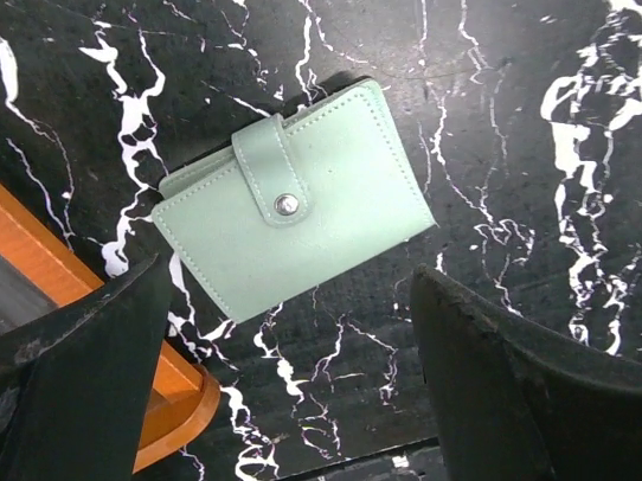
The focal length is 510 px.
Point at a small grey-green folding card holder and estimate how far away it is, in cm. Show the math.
Pixel: (290, 205)
Edge pixels: (178, 256), (401, 147)
Span in pixels = √((401 - 178)² + (256 - 147)²) = 248 px
Actual span ≈ 10.5 cm
Distance = focal length × actual span / span in pixels = 510 × 10.5 / 248 = 21.6 cm
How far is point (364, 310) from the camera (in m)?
0.271
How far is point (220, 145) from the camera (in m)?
0.220
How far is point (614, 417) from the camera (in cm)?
5.3
